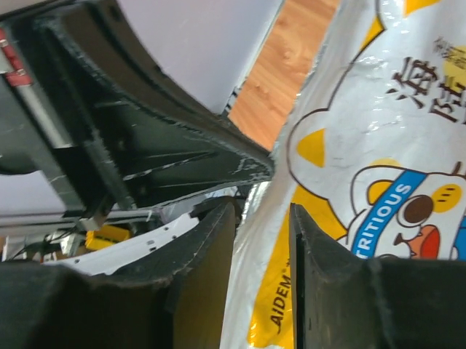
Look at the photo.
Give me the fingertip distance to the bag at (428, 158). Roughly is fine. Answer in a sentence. The bag at (428, 158) sits 12cm from the gripper's fingertips.
